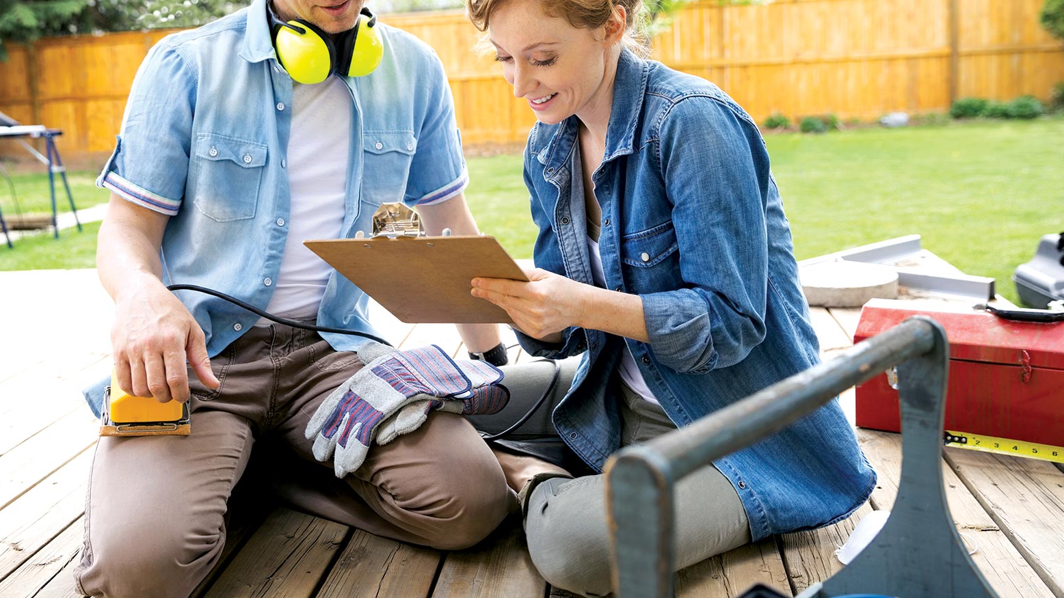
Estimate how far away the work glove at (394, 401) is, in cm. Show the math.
Endpoints: (313, 455), (504, 373)
Physical size ≈ 39.4 cm
Apparent size = √((504 − 313)² + (455 − 373)²) = 208 px
Focal length ≈ 970 px
Depth = focal length × physical size ÷ apparent size = 970 × 39.4 ÷ 208 = 183.7 cm
